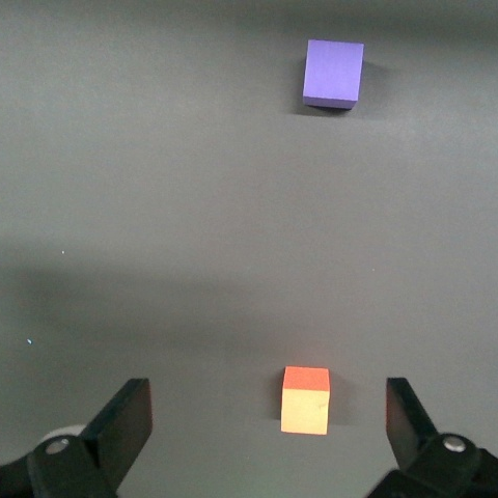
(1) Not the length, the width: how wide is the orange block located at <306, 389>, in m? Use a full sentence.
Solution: The breadth of the orange block located at <306, 389> is about 0.059 metres.
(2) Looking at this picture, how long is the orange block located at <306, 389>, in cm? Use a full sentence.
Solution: Measured end to end, the orange block located at <306, 389> is approximately 8.4 centimetres.
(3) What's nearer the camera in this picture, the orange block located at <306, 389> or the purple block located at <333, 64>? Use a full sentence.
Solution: Of the orange block located at <306, 389> and the purple block located at <333, 64>, the camera is closer to the purple block.
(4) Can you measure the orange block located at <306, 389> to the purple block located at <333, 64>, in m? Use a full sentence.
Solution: The vector from the orange block located at <306, 389> to the purple block located at <333, 64> has a length of 0.386 metres.
